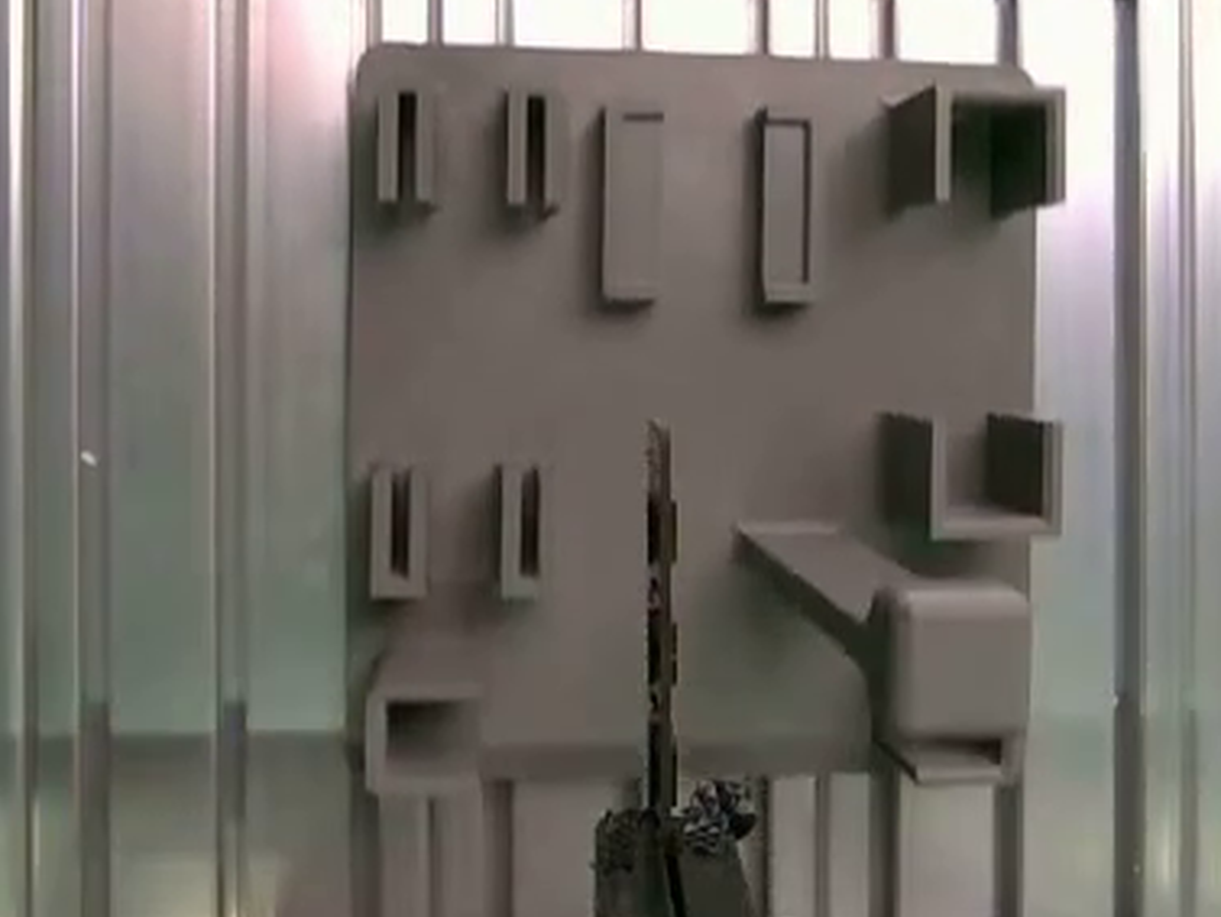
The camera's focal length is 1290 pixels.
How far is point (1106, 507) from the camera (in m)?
0.40
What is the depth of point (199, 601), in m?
0.38
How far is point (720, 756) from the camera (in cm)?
38.7
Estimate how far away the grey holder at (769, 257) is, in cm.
37.4
